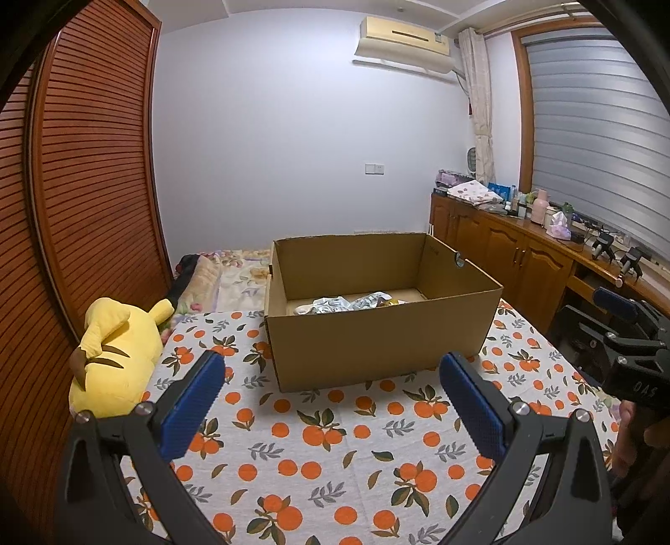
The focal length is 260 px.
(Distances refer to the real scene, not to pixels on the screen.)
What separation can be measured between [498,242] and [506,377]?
1501 millimetres

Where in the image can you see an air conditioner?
(401, 40)

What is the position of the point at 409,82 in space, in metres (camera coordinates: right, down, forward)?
(0.675, -1.731, 1.712)

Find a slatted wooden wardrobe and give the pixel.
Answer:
[84, 188]

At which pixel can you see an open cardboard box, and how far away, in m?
(377,343), 0.282 m

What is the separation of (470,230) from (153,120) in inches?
108.48

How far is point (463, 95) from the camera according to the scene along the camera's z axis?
1802mm

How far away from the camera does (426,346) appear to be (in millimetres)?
304

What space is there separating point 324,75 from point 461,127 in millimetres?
1372

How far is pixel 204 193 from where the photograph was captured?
6.118ft

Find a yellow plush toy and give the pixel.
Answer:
(114,352)

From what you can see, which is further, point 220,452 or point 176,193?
point 176,193

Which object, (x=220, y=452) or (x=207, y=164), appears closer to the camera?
(x=220, y=452)

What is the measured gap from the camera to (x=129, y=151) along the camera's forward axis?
2.287 ft

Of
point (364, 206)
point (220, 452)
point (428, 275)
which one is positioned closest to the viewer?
point (220, 452)

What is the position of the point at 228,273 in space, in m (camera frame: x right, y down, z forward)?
(-0.502, -0.022, 1.166)

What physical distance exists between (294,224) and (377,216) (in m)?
0.745

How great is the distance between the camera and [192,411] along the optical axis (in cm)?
7.5

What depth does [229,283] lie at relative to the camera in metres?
1.097

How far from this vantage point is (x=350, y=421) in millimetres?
262

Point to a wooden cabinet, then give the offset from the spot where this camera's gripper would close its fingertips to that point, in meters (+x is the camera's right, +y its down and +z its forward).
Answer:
(523, 260), offset (1.157, -0.144, 1.124)

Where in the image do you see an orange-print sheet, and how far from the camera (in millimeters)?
(335, 439), 240 millimeters

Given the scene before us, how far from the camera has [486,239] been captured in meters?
1.587
